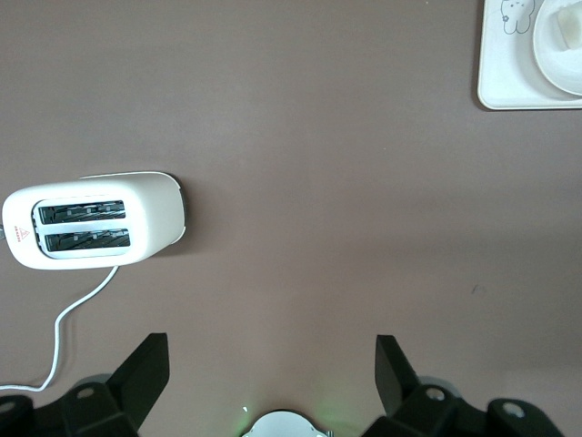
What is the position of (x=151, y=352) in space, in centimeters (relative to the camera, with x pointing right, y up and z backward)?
(-5.5, -5.0, -13.5)

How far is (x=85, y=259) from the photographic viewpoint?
1.711 ft

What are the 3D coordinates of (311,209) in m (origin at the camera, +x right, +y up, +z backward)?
(0.032, 0.023, -0.652)

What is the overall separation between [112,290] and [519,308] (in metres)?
0.798

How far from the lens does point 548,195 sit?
628 mm

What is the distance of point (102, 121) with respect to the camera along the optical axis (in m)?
0.636

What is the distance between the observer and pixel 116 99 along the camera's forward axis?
2.058 feet

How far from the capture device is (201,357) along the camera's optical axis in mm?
720

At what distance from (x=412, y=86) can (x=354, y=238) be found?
0.286 m

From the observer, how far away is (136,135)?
0.638m

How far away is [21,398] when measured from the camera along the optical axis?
113 millimetres

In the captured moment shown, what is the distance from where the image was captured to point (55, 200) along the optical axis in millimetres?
507

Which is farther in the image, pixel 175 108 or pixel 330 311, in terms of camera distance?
pixel 330 311

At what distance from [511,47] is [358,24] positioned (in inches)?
10.07

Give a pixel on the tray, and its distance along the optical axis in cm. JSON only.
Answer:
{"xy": [505, 78], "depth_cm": 58.9}

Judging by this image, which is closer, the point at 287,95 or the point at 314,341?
the point at 287,95

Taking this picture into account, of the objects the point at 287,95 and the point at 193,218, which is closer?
the point at 287,95

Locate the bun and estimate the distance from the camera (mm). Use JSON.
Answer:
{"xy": [566, 32], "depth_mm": 570}

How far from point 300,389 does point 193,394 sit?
0.227 m

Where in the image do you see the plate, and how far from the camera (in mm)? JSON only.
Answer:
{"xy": [555, 55], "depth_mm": 579}
